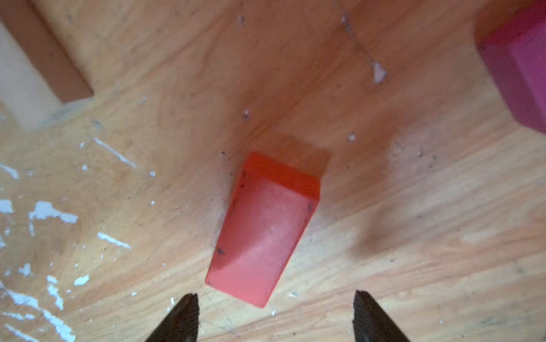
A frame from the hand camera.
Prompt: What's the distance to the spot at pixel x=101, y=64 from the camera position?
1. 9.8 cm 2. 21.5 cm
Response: 1. 9.8 cm

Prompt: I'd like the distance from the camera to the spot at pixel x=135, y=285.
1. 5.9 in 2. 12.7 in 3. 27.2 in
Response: 1. 5.9 in

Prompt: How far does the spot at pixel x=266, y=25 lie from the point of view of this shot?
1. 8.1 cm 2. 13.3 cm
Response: 1. 8.1 cm

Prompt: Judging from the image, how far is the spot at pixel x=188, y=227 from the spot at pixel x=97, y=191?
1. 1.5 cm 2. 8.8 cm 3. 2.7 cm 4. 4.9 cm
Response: 4. 4.9 cm

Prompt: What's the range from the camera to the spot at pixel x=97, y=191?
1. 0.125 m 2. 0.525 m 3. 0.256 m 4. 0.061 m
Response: 1. 0.125 m

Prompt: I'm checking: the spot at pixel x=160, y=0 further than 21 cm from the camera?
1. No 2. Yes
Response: 1. No

